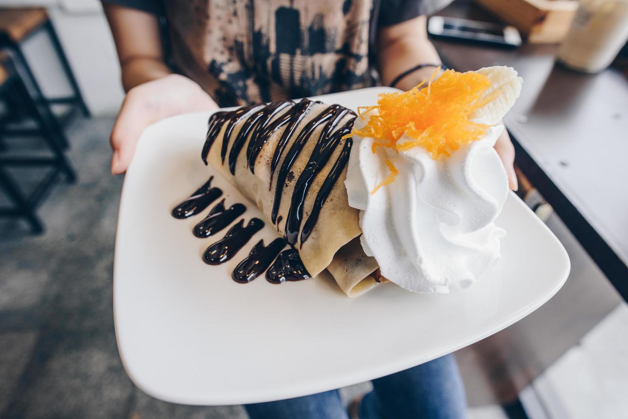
distance from camera to the whipped cream swirl? Answer in a sentence.

Relative to the camera, the whipped cream swirl sits at a depth of 24.9 centimetres.

the black smartphone vs the white square plate seen at (296, 317), which is further away
Answer in a sentence.

Of the pair the black smartphone and the white square plate seen at (296, 317), the one farther out is the black smartphone.

Give an estimate of the distance between the black smartphone seen at (474, 31) and the whipped cream swirl seen at (429, 211). Answer in a sentence.

The distance separating the black smartphone seen at (474, 31) and the whipped cream swirl seen at (429, 211) is roughly 35.8 centimetres.

What's the camera depth reading for the dessert on plate seen at (373, 182)? Answer in a sentence.

Seen from the camera, the dessert on plate seen at (373, 182) lies at a depth of 24.5 centimetres.

what is distance of the golden egg yolk thread seen at (429, 115) to the camera
Answer in a sentence.

By my estimate, the golden egg yolk thread seen at (429, 115) is 23.5 centimetres from the camera.

Using depth, how far is the surface at (470, 190) from the golden egg yolk thread seen at (429, 115)? Answer in a sentence.

The vector from the surface at (470, 190) to the golden egg yolk thread seen at (429, 115) has a length of 4.6 centimetres.

which is deeper the surface at (139, 352) or the surface at (206, 8)
Answer in a sentence.

Of the surface at (139, 352) and the surface at (206, 8), the more distant from the viewpoint is the surface at (206, 8).

